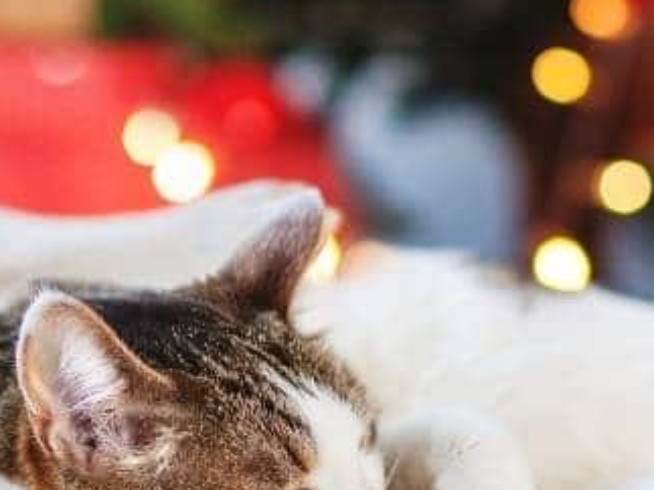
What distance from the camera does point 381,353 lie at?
1.23m

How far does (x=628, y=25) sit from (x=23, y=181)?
0.92m

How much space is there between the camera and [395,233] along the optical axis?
2960 mm

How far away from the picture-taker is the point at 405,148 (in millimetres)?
3496

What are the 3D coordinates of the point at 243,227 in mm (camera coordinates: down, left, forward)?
(-11, 53, 1193)

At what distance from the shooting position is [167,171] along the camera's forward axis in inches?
86.0

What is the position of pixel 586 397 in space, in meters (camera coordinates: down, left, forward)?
(0.10, -0.16, 1.19)

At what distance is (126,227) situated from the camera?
1227 millimetres

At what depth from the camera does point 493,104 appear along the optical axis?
2916 millimetres

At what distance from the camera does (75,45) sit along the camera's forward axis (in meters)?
2.36

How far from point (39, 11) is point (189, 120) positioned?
0.77 ft

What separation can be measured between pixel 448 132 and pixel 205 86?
102 cm

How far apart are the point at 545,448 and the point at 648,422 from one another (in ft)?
0.24

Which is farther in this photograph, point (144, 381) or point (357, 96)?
point (357, 96)

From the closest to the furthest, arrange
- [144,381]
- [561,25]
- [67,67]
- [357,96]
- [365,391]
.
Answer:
1. [144,381]
2. [365,391]
3. [67,67]
4. [561,25]
5. [357,96]

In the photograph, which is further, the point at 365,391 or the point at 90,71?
the point at 90,71

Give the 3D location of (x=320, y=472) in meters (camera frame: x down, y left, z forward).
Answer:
(0.12, 0.00, 1.01)

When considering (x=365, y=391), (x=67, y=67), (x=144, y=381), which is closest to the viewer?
(x=144, y=381)

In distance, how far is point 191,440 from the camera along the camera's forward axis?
98cm

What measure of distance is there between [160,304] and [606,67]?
5.61 feet

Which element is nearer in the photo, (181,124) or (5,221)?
(5,221)

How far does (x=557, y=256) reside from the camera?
86.1 inches

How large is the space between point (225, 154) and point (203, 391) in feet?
5.05
